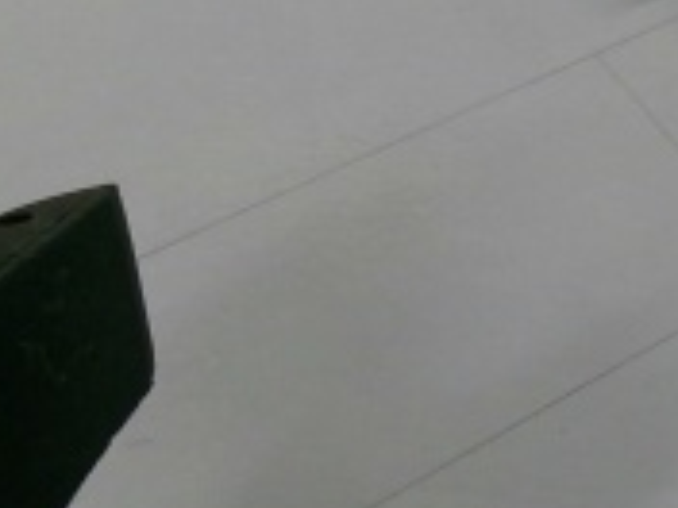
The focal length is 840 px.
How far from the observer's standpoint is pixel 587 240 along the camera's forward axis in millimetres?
223

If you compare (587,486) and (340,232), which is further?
(340,232)

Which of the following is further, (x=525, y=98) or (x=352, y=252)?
(x=525, y=98)

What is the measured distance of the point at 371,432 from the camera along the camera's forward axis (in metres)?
0.20

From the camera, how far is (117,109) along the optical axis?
27.1 cm

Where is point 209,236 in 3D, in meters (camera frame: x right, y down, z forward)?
(-0.034, -0.005, 0.242)

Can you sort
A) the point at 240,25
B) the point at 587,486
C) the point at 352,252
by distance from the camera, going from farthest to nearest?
the point at 240,25 → the point at 352,252 → the point at 587,486

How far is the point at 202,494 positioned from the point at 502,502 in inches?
2.77

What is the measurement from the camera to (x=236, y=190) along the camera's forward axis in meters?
0.25

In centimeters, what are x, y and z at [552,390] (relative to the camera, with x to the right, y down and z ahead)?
(5.3, 3.4, 20.2)

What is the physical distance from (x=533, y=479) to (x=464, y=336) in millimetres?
41

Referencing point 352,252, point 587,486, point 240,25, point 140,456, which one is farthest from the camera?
point 240,25

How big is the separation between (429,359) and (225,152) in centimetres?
9.2

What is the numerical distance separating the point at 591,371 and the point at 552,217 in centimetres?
4.8

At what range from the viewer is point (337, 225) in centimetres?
23.7

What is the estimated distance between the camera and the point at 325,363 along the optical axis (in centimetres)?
21.5

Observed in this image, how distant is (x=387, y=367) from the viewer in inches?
8.36

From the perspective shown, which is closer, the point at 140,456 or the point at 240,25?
the point at 140,456

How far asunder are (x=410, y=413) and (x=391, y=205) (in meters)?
0.06

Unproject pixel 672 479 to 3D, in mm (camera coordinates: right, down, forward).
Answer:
(78, 53, 185)

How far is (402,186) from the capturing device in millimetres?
242

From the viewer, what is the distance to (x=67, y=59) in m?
0.28

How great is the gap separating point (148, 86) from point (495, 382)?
0.477 feet
